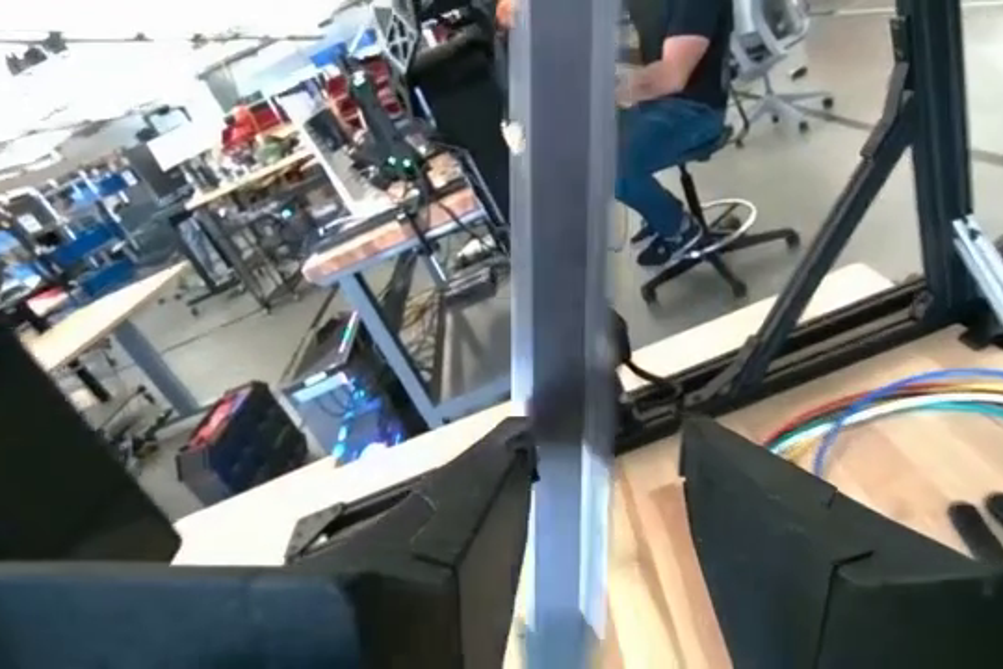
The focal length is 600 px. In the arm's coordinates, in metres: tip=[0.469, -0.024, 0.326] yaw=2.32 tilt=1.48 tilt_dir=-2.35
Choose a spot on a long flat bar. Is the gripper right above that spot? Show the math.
Long flat bar: pixel (565, 335)
Spot straight below the gripper: (614, 444)
Offset right in the image ≈ -0.001 m
Offset up in the image ≈ 0.005 m
Image right, in the arm's axes = (cos(yaw), sin(yaw)) = (cos(2.32), sin(2.32)) = (-0.681, 0.732)
Image up, in the arm's axes = (-sin(yaw), cos(yaw)) = (-0.732, -0.681)
Move = offset right × image right + offset up × image up = -0.001 × (-0.681, 0.732) + 0.005 × (-0.732, -0.681) = (-0.003, -0.004) m
New position = tip + move = (0.469, -0.024) + (-0.003, -0.004) = (0.466, -0.028) m
Length of the move = √((-0.003)² + (-0.004)²) = 0.005 m
Lined up (within 0.02 m)? 0.005 < 0.02, so yes
